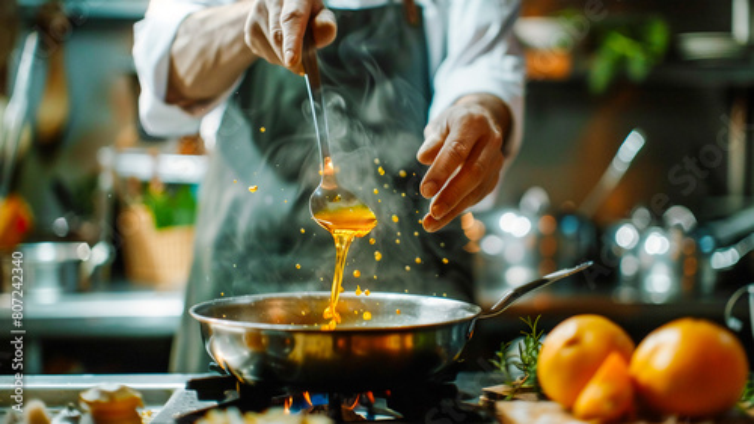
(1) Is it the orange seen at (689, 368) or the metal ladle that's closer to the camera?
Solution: orange
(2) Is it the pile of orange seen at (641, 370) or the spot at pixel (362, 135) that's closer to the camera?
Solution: pile of orange seen at (641, 370)
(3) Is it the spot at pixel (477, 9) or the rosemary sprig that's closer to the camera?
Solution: rosemary sprig
